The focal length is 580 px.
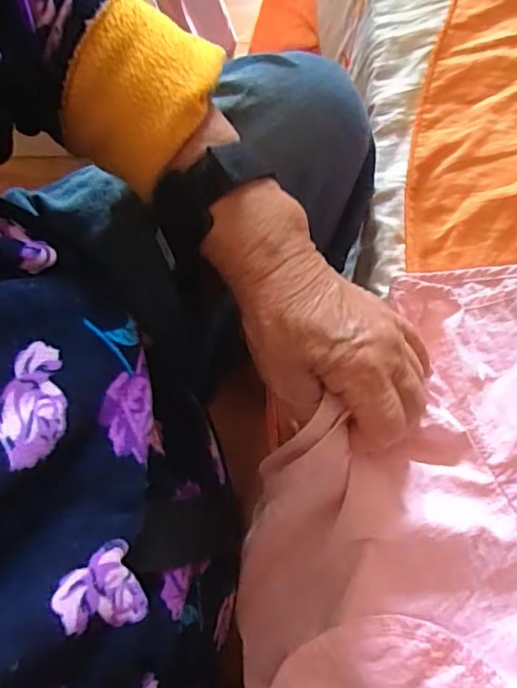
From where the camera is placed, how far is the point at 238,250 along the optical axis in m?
0.29

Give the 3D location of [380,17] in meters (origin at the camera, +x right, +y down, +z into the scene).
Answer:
(0.109, -0.283, 0.484)

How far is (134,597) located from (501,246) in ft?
1.13

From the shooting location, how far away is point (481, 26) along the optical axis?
46.5cm

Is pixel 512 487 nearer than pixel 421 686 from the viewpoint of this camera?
No

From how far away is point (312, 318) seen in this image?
11.09 inches

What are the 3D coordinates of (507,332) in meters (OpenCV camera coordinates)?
(0.185, -0.009, 0.404)

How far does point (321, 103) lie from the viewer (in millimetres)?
363

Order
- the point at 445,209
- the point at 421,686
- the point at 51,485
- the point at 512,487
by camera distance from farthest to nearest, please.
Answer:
1. the point at 445,209
2. the point at 512,487
3. the point at 421,686
4. the point at 51,485

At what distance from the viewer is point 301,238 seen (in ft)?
0.99

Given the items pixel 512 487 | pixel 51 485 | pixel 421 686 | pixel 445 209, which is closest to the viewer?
pixel 51 485

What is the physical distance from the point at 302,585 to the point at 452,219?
28.0 centimetres

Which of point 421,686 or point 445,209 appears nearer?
point 421,686

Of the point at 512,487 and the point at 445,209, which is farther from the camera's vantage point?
the point at 445,209

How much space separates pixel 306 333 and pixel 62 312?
0.360 feet

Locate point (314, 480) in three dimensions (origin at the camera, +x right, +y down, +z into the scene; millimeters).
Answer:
(34, 74, 318)

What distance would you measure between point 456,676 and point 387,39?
1.531 ft

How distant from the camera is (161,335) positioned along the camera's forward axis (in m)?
0.42

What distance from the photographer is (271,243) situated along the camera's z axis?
0.29 m

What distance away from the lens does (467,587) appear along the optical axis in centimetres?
33.4

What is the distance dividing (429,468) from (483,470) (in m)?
0.04

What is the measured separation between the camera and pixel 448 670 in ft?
0.97

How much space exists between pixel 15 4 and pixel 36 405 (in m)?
0.17
